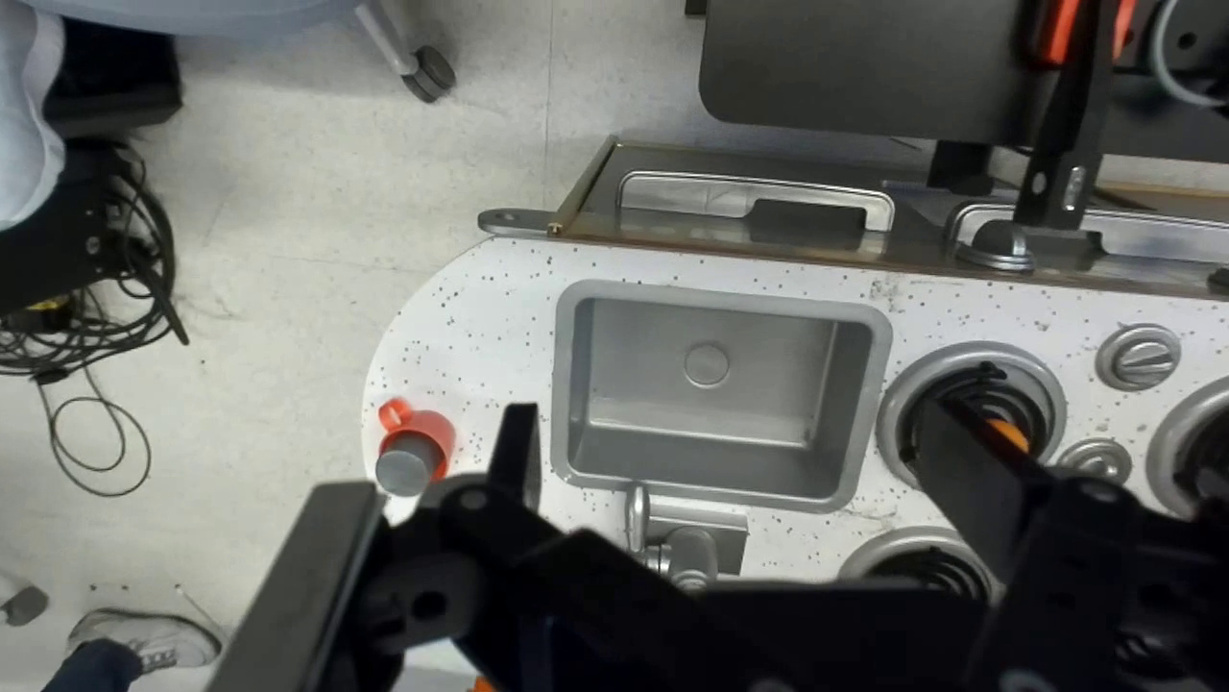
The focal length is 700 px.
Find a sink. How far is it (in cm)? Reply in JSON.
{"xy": [709, 414], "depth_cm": 63.5}
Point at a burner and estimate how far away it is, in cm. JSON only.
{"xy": [970, 356], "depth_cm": 51.7}
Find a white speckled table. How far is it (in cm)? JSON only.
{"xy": [480, 327], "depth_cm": 55.2}
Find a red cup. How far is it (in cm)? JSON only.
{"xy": [439, 432], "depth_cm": 56.7}
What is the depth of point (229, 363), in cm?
123.0
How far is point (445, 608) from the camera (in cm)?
10.1
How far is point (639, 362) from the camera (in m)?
0.62
